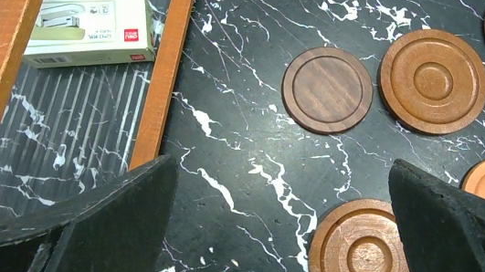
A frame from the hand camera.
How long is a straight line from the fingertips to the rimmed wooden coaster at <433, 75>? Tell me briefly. About 10.5 inches.
